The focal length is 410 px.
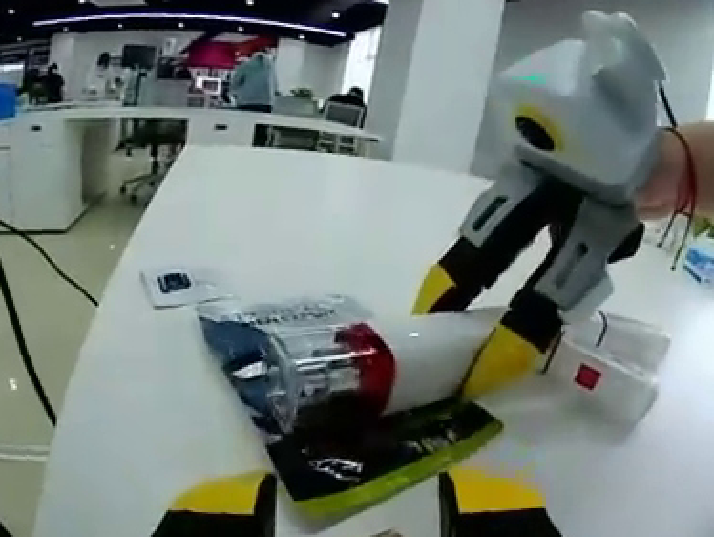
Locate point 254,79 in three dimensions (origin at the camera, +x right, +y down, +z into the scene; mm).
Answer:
(-1061, -1998, 3827)

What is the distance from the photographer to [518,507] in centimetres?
8.1

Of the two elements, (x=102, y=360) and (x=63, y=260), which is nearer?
(x=102, y=360)

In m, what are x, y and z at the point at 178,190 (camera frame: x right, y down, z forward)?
(-0.240, -0.108, 0.501)

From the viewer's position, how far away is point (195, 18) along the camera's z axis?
4748mm

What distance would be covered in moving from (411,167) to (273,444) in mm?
1037

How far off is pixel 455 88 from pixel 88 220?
279.3 centimetres

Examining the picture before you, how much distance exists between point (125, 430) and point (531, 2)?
434.3 cm

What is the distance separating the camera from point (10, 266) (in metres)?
1.541

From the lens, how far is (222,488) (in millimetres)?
86

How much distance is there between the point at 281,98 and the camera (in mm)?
3654

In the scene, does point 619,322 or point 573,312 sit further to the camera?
point 619,322

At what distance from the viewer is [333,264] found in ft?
1.157

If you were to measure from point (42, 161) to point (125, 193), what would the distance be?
1110 millimetres

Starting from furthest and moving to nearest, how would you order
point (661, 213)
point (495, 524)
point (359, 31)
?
1. point (359, 31)
2. point (661, 213)
3. point (495, 524)

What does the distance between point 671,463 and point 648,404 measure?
0.048 meters

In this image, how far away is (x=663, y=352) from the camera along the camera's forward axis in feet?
0.915

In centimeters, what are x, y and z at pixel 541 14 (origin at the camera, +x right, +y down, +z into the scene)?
(172.1, -239.9, 295.0)

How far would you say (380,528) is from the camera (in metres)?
0.125

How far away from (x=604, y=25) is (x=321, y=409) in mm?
214

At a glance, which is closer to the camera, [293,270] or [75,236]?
[293,270]

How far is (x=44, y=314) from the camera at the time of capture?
129.5 centimetres

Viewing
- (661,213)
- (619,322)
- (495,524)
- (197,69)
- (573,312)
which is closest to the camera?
(495,524)
